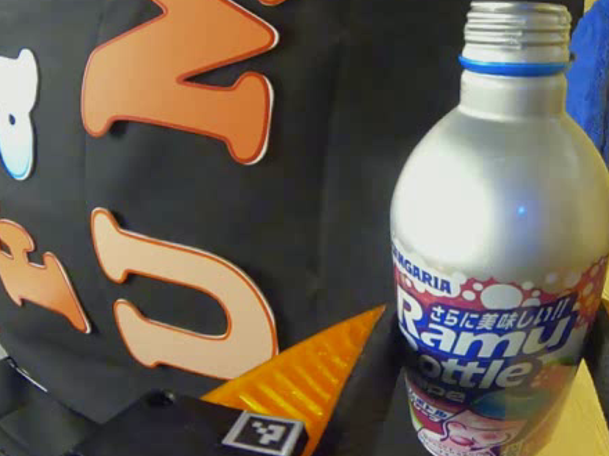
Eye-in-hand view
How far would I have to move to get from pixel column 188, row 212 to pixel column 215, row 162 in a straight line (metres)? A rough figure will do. 0.08
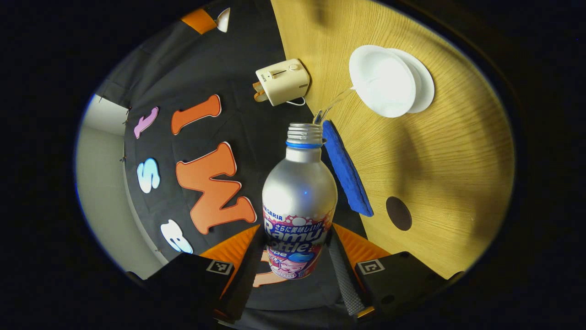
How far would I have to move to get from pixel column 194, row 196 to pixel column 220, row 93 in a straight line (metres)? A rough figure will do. 0.53
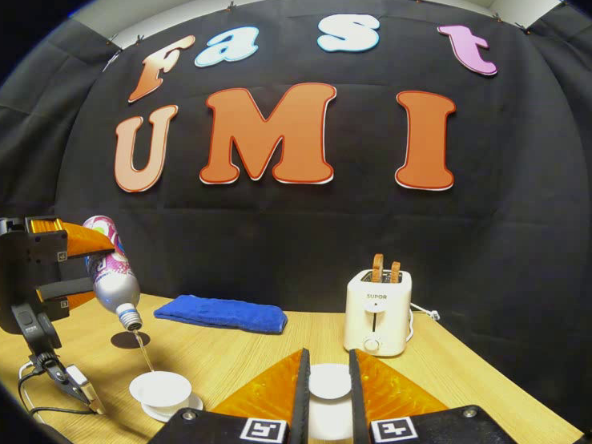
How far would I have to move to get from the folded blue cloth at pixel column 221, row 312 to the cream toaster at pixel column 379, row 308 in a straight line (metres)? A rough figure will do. 0.43
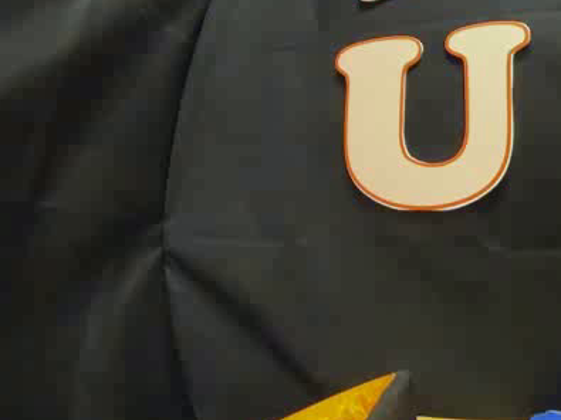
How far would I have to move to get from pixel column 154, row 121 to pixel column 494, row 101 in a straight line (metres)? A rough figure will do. 0.59
